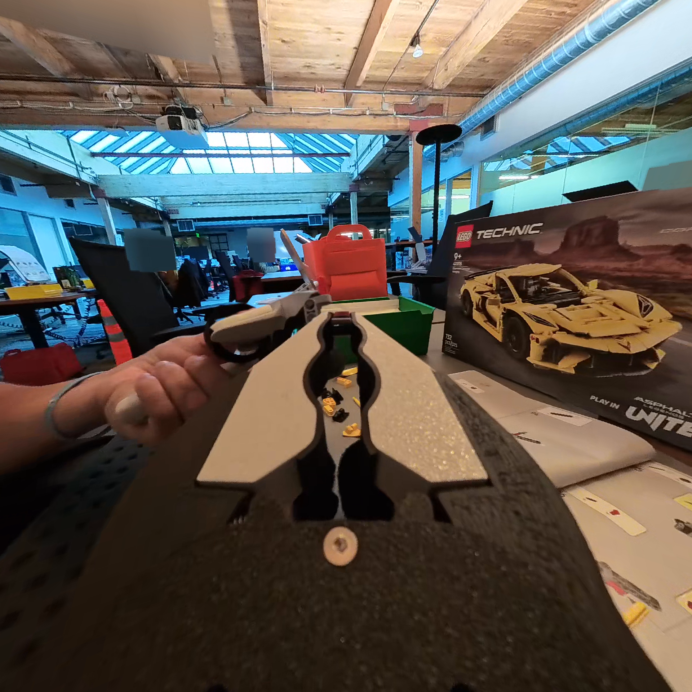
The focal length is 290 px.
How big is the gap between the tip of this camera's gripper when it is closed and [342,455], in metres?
0.194

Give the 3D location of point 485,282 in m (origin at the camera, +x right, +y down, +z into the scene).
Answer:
(0.242, -0.111, 0.504)

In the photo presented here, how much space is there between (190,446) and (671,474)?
0.400 metres

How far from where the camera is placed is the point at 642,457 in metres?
0.279

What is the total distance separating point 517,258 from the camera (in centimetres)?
44.5

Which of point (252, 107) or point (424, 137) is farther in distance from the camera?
point (252, 107)

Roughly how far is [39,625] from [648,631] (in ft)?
1.141

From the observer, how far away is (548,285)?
16.01 inches

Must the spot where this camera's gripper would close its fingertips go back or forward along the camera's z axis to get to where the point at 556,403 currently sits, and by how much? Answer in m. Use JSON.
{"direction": "forward", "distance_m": 0.255}

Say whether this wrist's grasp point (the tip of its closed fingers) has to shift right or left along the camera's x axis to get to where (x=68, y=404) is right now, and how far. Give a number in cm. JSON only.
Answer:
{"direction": "left", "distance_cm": 21.8}

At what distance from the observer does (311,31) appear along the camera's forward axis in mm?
3308

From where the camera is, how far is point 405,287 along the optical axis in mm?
4430

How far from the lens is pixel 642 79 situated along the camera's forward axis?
286.3 centimetres

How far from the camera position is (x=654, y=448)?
31.1 cm

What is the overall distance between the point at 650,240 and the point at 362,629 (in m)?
0.440

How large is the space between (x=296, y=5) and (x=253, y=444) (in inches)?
180.71

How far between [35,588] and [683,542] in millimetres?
443

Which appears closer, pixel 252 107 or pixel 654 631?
pixel 654 631

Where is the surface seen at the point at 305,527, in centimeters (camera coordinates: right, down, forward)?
(-0.7, 3.3, 5.2)

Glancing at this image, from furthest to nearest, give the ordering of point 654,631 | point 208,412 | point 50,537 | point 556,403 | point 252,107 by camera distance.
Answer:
1. point 252,107
2. point 556,403
3. point 50,537
4. point 654,631
5. point 208,412

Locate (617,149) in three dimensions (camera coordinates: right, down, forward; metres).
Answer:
(3.294, -2.382, 3.517)

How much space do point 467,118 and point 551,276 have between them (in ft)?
17.353

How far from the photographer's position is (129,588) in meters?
0.048

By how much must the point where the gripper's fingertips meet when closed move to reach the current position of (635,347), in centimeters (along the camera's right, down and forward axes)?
(32.6, 1.7, 17.4)

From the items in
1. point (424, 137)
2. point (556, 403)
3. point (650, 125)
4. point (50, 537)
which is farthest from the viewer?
point (650, 125)

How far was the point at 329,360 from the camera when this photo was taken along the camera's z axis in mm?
299

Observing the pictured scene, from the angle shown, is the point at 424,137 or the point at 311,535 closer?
the point at 311,535
